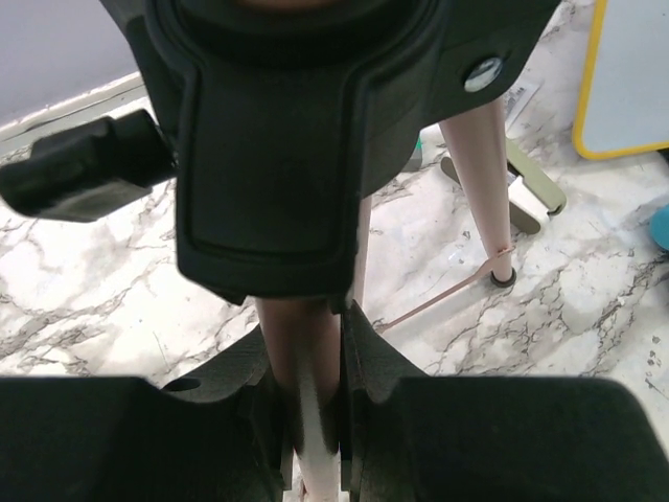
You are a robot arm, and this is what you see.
Is the surface at x=562, y=126 in excess of 20 centimeters from the lens? True or false?

true

Depth to the surface at x=418, y=213, please. Report lengths in centimeters. Tell me briefly.

Somewhere near 36.7 centimeters.

Going by depth from the camera, is the surface at x=51, y=276 the nearer one relative to the surface at x=539, y=370? True or false?

false

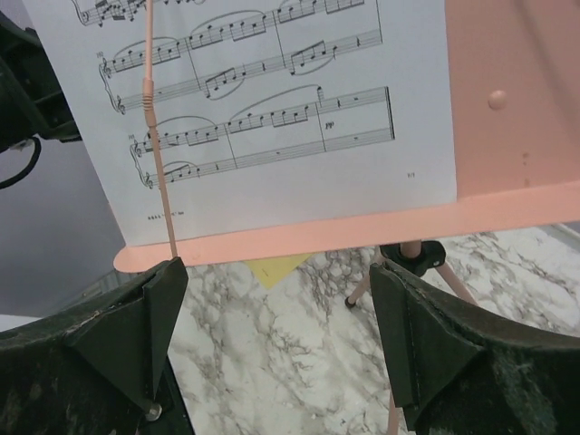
Is the surface at x=488, y=120 in excess of 10 centimeters from the lens? True or false?

true

Depth to the surface at x=66, y=158, please. Report lengths in centimeters. Tell me briefly.

Somewhere near 65.6 centimeters.

Going by depth from the camera, is the surface at x=459, y=87 the nearer one relative to the surface at x=443, y=394? True or false?

false

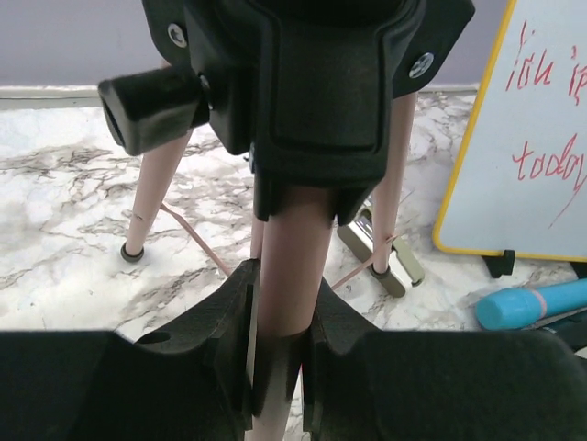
Is the surface at x=21, y=223 in excess of 10 centimeters from the lens? True or false?

true

Depth to the surface at x=202, y=357, please. Report lengths in centimeters. Tell me briefly.

Somewhere near 6.5 centimeters.

Going by depth from the camera, is the surface at x=233, y=350 the nearer one relative to the surface at x=513, y=212? True or false?

true

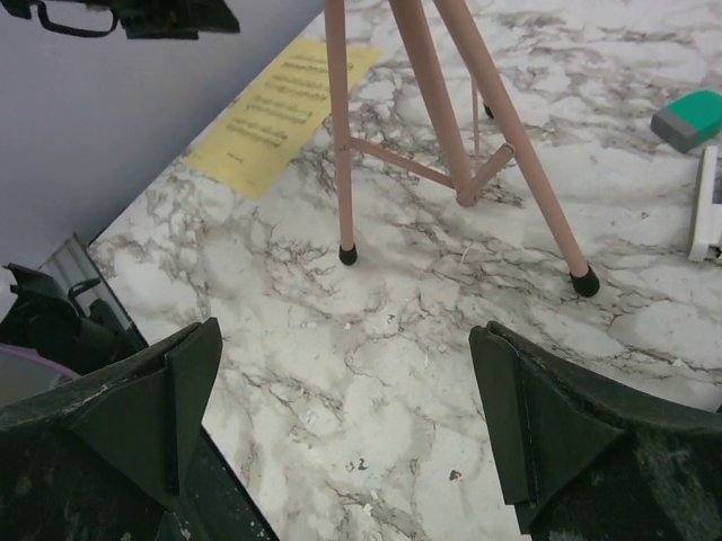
Is the surface at x=96, y=67 in excess of 37 centimeters from the lens? True or false?

true

Depth to the surface at x=332, y=352, please. Report lengths in centimeters. Tell me briefly.

Somewhere near 44.1 centimeters.

Going by depth from the camera, is the surface at x=483, y=272 the nearer one relative to the surface at x=498, y=450? True or false?

false

